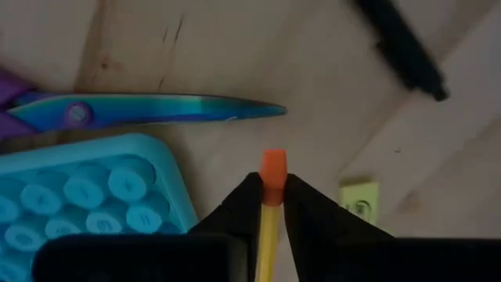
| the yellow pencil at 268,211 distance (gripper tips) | 1.1 cm |
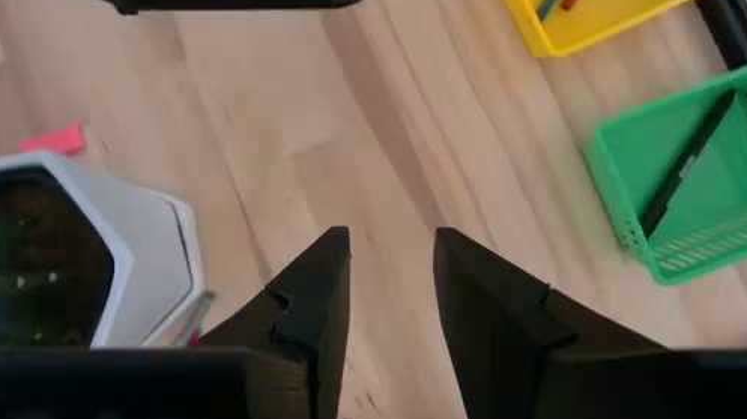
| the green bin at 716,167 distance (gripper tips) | 37.1 cm |
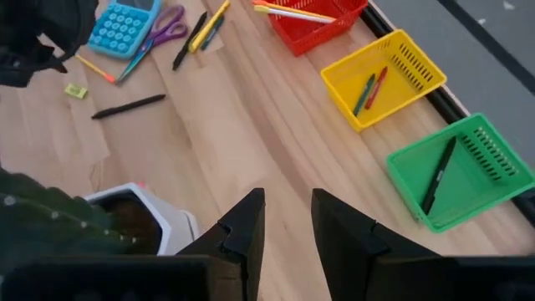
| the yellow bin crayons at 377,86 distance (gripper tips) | 41.2 cm |
